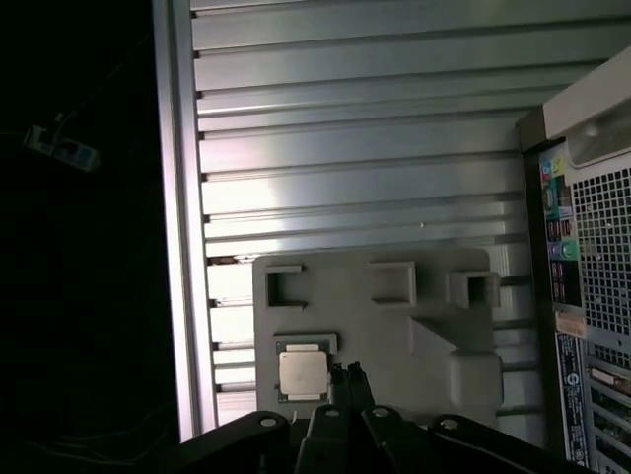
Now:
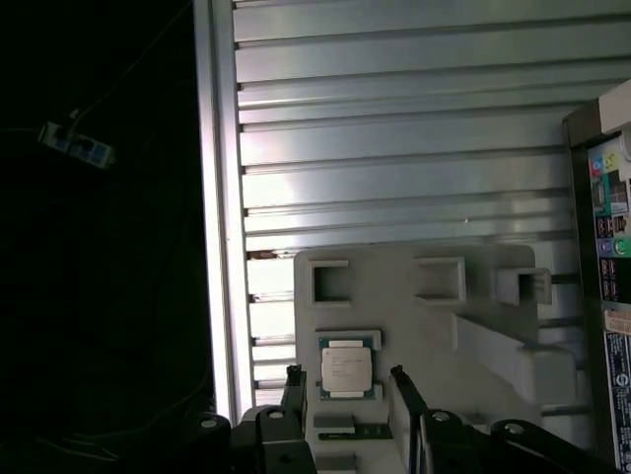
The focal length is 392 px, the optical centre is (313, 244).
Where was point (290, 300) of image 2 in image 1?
[250, 305]
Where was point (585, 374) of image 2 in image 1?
[536, 375]
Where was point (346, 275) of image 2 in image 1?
[303, 279]
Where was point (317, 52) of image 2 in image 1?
[276, 60]
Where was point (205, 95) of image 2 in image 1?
[165, 104]
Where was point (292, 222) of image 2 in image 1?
[253, 228]
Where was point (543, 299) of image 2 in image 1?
[493, 302]
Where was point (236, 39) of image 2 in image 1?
[195, 47]
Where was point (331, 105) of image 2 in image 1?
[289, 112]
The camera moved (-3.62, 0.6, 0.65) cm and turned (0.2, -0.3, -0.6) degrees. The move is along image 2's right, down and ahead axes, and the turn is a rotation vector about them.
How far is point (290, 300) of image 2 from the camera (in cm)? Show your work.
Same point in image 1: (250, 305)
Lens distortion: small
With the camera's turn undone = (250, 305) rotated by (-0.2, 0.3, 0.6) degrees = (251, 306)
Shift in x = 251 - 290 = -39 px
Pixels from centre = 251 - 313 = -62 px
Depth = (focal length · move right - pixels from centre · move ahead) / shift = (392 · (-3.62) - (-62) · 0.65) / (-39) = (-1419.04 - (-40.3)) / (-39) = -1378.74 / (-39) = 35.4 cm
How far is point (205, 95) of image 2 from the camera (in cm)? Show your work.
Same point in image 1: (165, 104)
Lens distortion: small
With the camera's turn undone = (165, 104) rotated by (-0.2, 0.3, 0.6) degrees = (169, 104)
Shift in x = 169 - 205 = -36 px
Pixels from centre = 169 - 313 = -144 px
Depth = (focal length · move right - pixels from centre · move ahead) / shift = (392 · (-3.62) - (-144) · 0.65) / (-36) = (-1419.04 - (-93.6)) / (-36) = -1325.44 / (-36) = 36.8 cm
